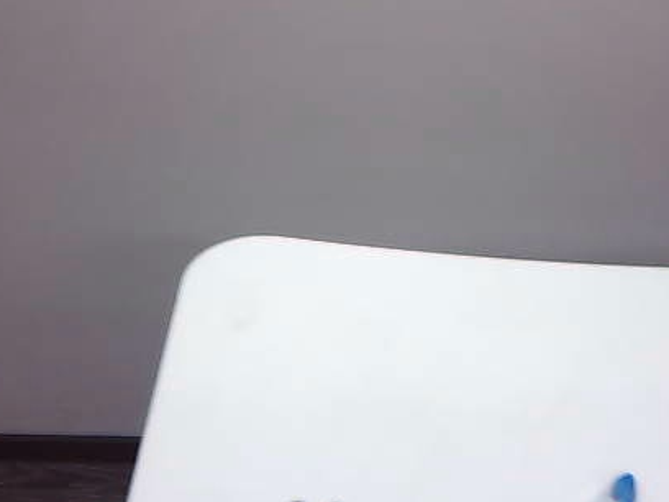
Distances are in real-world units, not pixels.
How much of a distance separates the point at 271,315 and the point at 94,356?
2.186 ft

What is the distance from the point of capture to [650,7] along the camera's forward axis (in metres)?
0.716

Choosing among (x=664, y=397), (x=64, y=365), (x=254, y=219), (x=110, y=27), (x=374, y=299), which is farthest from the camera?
(x=64, y=365)

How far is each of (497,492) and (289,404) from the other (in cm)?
11.1

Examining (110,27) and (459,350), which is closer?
(459,350)

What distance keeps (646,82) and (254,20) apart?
16.22 inches

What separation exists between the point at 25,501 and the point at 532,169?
834 mm

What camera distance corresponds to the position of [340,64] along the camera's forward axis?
2.499ft

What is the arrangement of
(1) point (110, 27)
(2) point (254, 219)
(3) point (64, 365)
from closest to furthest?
(1) point (110, 27), (2) point (254, 219), (3) point (64, 365)

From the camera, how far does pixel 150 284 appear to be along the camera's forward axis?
3.116ft

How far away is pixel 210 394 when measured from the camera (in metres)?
0.386

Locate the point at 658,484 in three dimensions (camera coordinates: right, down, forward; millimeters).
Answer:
(155, 112, 352)

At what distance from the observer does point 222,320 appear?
43.1 cm

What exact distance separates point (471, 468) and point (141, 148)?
58.7 cm

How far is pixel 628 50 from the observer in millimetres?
744

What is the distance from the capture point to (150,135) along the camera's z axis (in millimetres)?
818

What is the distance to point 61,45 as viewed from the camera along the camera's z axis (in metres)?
0.754

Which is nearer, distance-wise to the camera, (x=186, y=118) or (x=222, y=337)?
(x=222, y=337)

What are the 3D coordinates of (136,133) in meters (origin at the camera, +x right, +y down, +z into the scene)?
(-0.212, -0.127, 0.817)

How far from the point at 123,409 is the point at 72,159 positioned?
413mm

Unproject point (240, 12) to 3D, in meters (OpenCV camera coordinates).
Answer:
(-0.091, -0.232, 0.728)

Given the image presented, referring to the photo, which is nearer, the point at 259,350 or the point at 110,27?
the point at 259,350

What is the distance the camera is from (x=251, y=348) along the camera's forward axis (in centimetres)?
41.4
